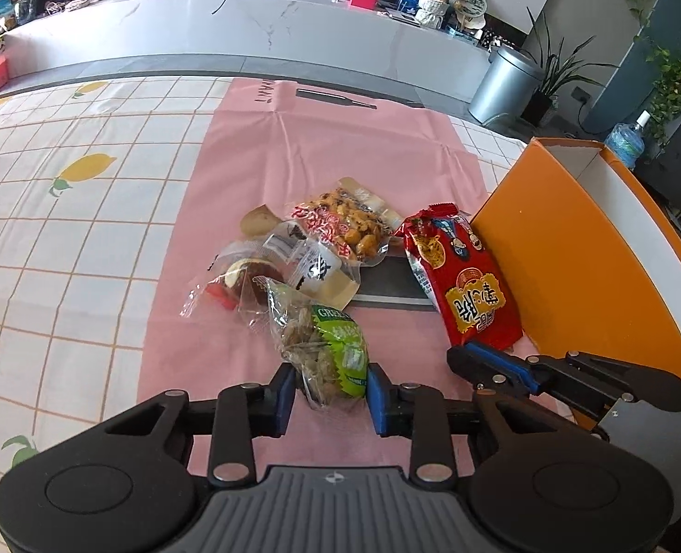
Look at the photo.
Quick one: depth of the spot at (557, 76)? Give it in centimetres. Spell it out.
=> one hundred thirty-seven centimetres
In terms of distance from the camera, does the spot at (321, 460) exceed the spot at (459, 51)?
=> no
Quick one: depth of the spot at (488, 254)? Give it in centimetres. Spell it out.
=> twenty-five centimetres
